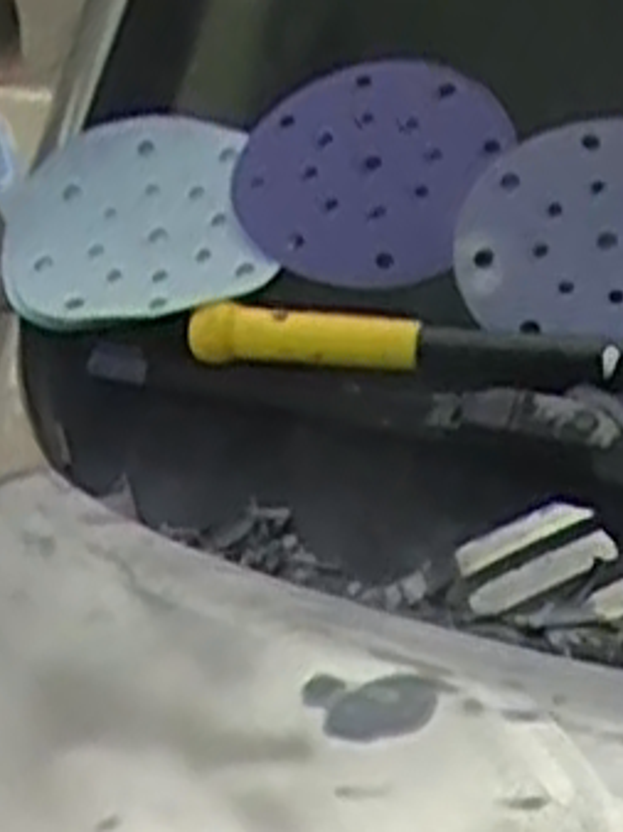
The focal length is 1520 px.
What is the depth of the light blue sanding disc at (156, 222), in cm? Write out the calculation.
Opposite edges: (1, 267), (280, 267)
Real span ≈ 14.0 cm
Span in the image = 280 − 1 = 279 px
Distance from the camera = focal length × real span ÷ span in the image = 1520 × 14.0 ÷ 279 = 76.3 cm
